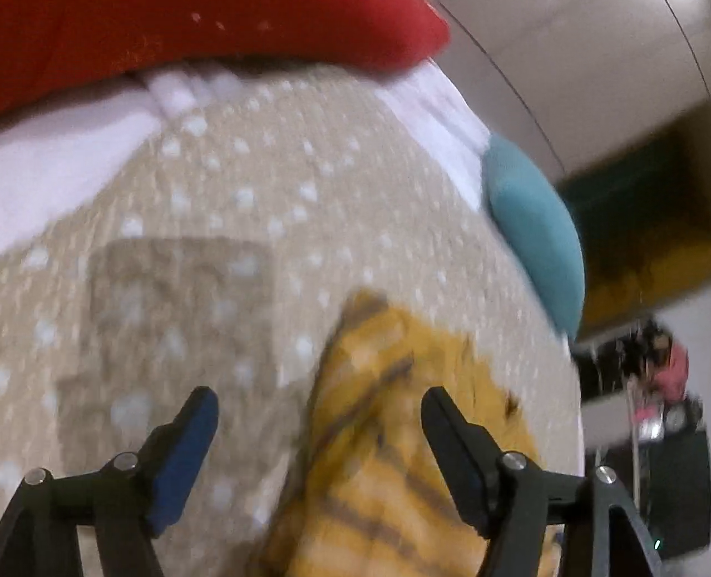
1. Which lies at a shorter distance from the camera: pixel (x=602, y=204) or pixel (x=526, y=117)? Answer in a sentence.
Between pixel (x=602, y=204) and pixel (x=526, y=117), the one more in the foreground is pixel (x=526, y=117).
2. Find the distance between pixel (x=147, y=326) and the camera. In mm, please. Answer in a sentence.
From the viewpoint of this photo, pixel (x=147, y=326) is 132 mm away.
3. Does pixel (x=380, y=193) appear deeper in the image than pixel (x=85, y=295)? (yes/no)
yes
